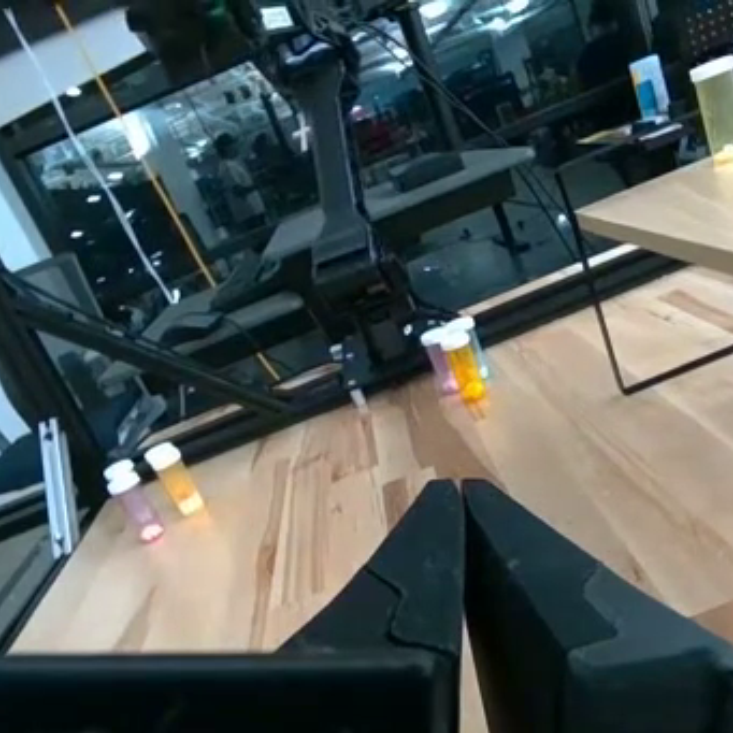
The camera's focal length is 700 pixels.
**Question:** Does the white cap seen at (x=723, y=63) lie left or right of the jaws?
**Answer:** For the white cap seen at (x=723, y=63), it's right.

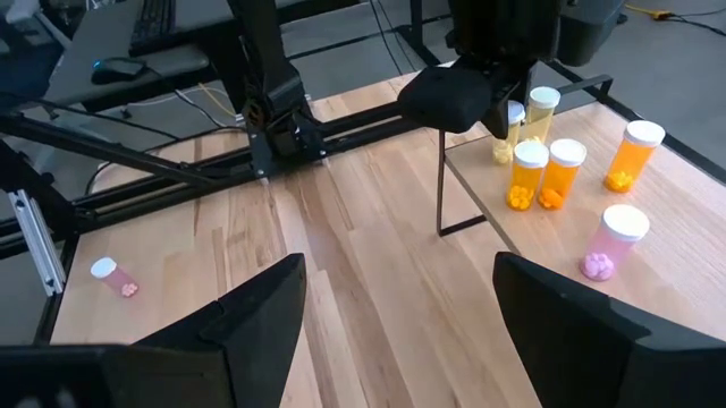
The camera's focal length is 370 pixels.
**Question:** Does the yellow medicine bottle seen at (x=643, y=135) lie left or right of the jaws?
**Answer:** For the yellow medicine bottle seen at (x=643, y=135), it's right.

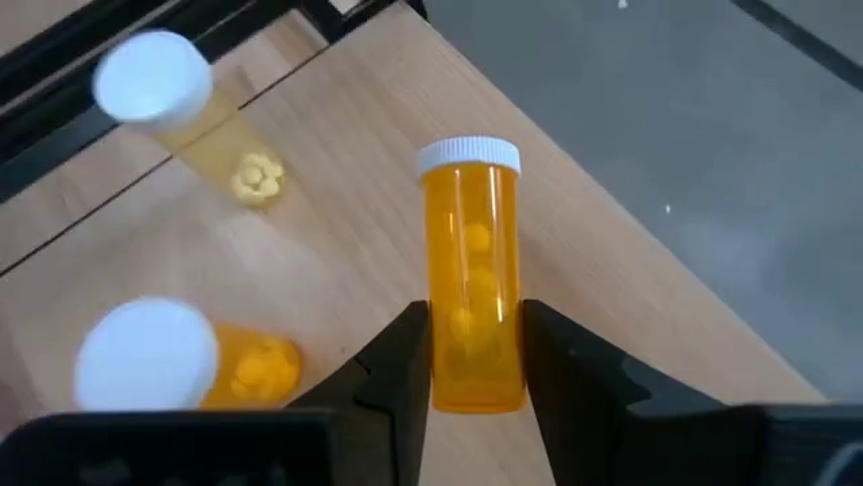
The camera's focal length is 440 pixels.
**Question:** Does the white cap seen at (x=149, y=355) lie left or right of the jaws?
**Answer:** For the white cap seen at (x=149, y=355), it's left.

